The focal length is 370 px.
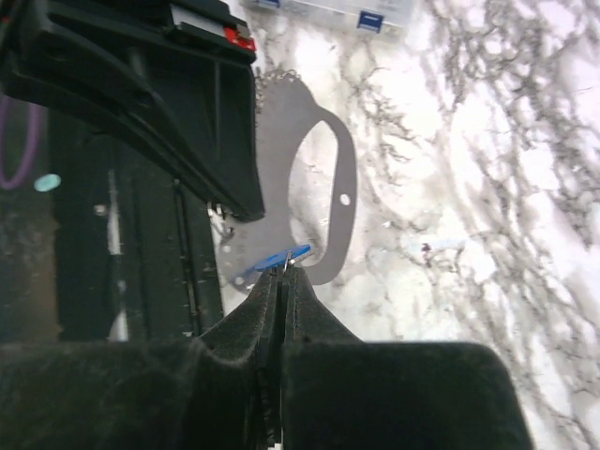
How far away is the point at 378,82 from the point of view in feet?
1.38

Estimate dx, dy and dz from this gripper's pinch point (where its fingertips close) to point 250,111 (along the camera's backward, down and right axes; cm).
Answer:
(-4.9, -8.2, -2.2)

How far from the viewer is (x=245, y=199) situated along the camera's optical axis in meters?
0.19

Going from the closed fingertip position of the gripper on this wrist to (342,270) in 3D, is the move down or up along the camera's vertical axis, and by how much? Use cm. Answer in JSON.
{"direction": "down", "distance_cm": 2.3}

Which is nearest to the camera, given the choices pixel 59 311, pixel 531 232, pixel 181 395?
pixel 181 395

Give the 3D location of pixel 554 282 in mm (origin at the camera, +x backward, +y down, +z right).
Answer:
(-367, 56, 254)

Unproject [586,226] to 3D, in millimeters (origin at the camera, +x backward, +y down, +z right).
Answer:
(-383, -1, 299)

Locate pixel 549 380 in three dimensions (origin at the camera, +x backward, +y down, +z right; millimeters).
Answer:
(-344, 145, 234)

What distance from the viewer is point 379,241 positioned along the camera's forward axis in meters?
0.37

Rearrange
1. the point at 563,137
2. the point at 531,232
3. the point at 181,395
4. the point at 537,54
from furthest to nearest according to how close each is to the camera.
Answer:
the point at 537,54
the point at 563,137
the point at 531,232
the point at 181,395

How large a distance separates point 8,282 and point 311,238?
0.975 feet

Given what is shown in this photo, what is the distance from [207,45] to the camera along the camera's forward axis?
0.17m

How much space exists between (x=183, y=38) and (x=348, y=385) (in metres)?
0.17

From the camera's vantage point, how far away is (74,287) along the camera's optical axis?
35.2 cm

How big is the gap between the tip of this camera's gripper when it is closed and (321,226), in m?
0.23

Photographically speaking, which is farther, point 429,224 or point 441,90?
point 441,90

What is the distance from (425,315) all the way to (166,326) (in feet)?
0.82

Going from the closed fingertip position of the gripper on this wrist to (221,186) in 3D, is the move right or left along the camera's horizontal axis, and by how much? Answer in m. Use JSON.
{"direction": "left", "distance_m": 0.034}

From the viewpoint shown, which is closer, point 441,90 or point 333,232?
point 333,232

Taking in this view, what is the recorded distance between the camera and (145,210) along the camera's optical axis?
14.81 inches

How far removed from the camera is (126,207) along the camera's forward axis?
1.228 ft

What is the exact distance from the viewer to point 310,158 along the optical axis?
0.39 m

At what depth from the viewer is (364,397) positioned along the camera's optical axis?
3.1 cm

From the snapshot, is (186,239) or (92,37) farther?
(186,239)

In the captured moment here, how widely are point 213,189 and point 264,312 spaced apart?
10.6 centimetres

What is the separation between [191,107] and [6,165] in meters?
0.33

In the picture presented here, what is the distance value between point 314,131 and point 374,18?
137mm
